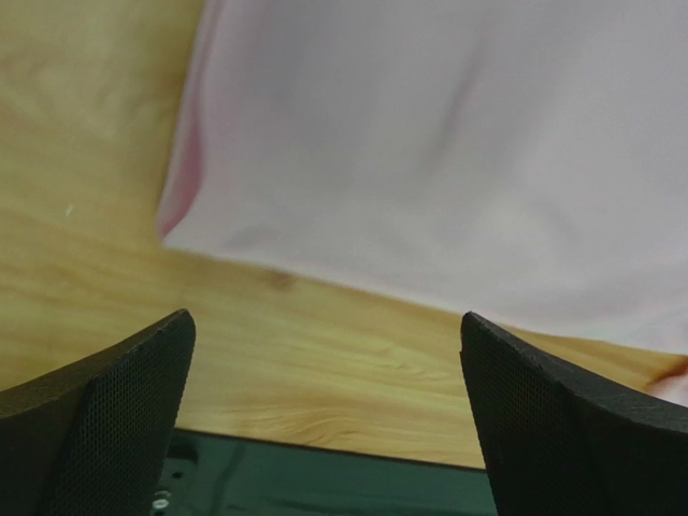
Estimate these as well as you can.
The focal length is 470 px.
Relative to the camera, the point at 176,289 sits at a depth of 8.9 inches.
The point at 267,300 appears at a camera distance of 9.5 inches.
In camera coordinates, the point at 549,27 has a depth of 8.0 inches.
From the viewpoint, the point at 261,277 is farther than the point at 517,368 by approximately 5.1 inches.
